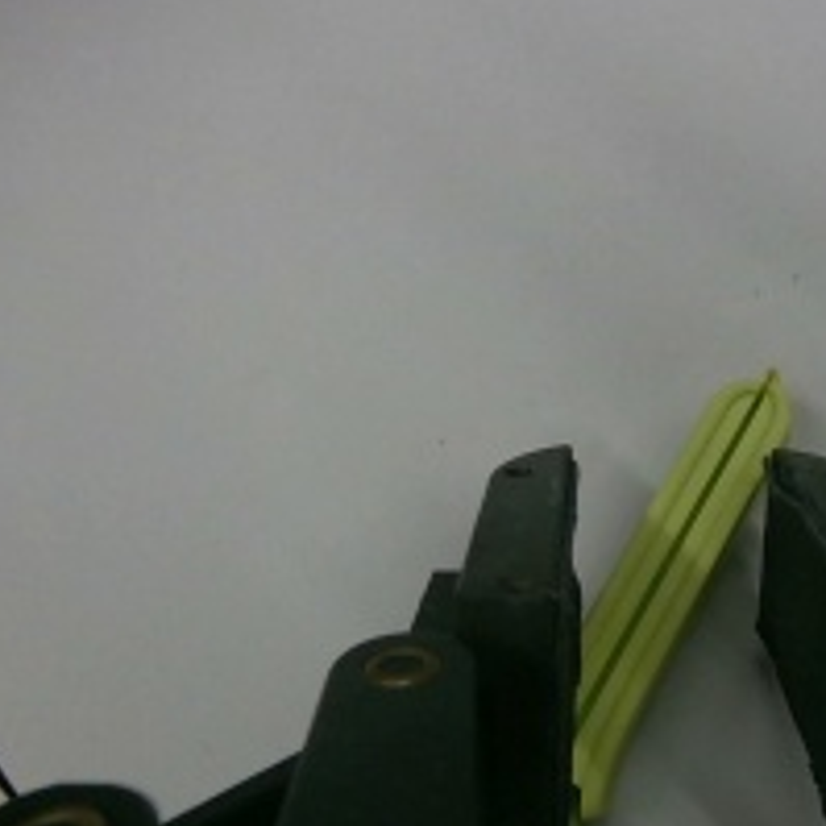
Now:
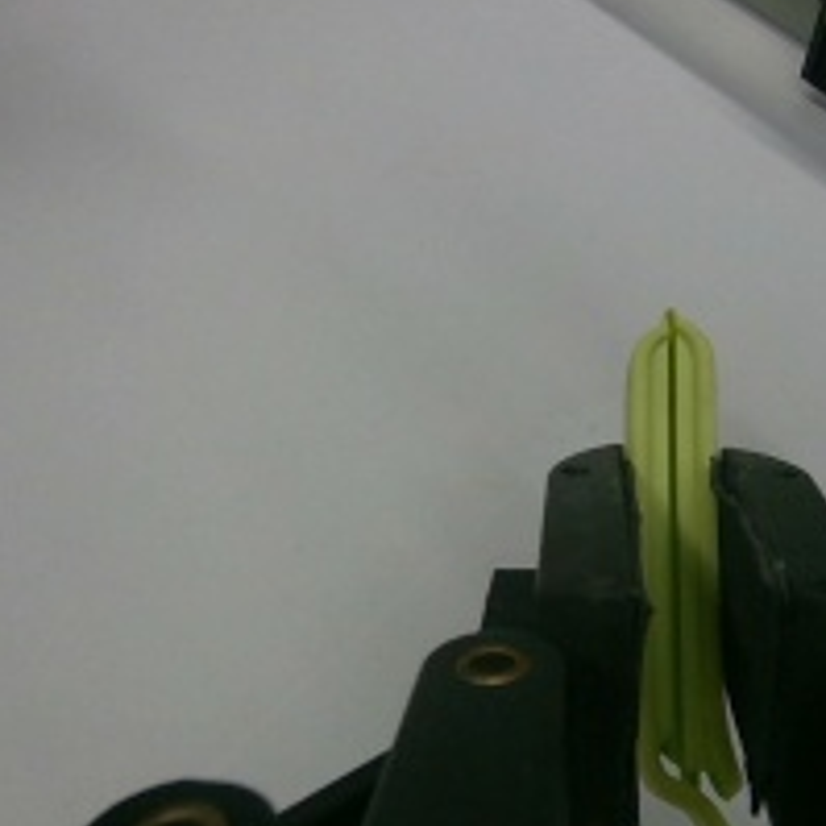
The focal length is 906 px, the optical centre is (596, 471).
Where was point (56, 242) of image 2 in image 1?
[136, 90]
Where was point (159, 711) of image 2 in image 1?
[305, 637]
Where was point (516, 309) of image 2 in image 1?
[693, 130]
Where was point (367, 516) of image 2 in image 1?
[528, 399]
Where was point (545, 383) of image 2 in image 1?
[738, 222]
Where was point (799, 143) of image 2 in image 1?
out of view
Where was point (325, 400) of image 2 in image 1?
[466, 259]
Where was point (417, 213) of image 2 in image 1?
[559, 18]
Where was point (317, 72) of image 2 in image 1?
out of view
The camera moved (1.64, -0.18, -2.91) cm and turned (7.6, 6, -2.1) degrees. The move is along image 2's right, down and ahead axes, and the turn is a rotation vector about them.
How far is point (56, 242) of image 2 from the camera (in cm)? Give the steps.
In image 1: (136, 90)
Lens distortion: small
Corrected for the turn = (136, 90) rotated by (-7.6, -6, 2.1) degrees = (48, 189)
Disparity in y = 189 - 242 = -53 px
Pixels from centre = 189 - 471 = -282 px
Depth = (focal length * move down - pixels from centre * move ahead) / disparity = (906 * (-0.18) - (-282) * (-2.91)) / (-53) = (-163.08 - 820.62) / (-53) = -983.7 / (-53) = 18.6 cm
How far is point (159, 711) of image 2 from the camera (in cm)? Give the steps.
In image 1: (305, 637)
Lens distortion: small
Corrected for the turn = (305, 637) rotated by (-7.6, -6, 2.1) degrees = (175, 761)
Disparity in y = 761 - 711 = 50 px
Pixels from centre = 761 - 471 = 290 px
Depth = (focal length * move down - pixels from centre * move ahead) / disparity = (906 * (-0.18) - 290 * (-2.91)) / 50 = (-163.08 - (-843.9)) / 50 = 680.82 / 50 = 13.6 cm
